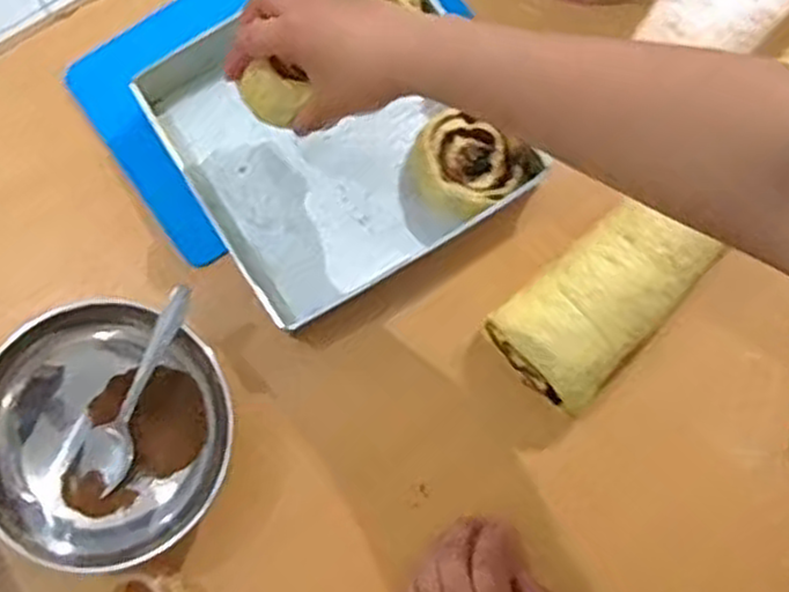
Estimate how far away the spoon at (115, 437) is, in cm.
56.3
